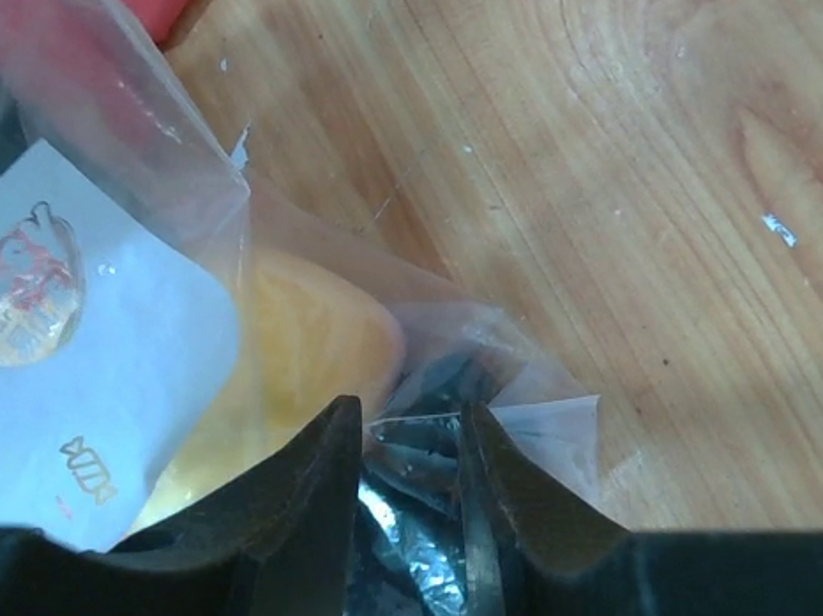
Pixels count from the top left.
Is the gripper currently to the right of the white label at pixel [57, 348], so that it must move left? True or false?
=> true
